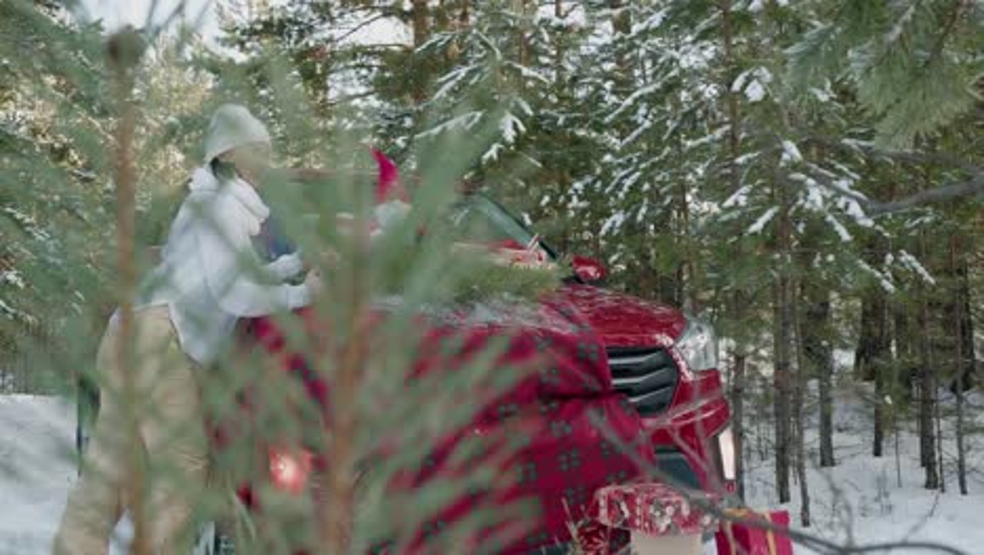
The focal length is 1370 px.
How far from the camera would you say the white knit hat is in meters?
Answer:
Approximately 4.53 metres
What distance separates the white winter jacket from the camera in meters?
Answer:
Approximately 4.50 metres
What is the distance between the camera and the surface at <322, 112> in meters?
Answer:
Approximately 4.45 metres
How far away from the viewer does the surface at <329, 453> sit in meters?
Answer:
Approximately 4.40 metres
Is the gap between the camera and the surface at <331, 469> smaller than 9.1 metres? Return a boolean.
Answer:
True
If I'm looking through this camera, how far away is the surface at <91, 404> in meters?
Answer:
Approximately 4.42 metres
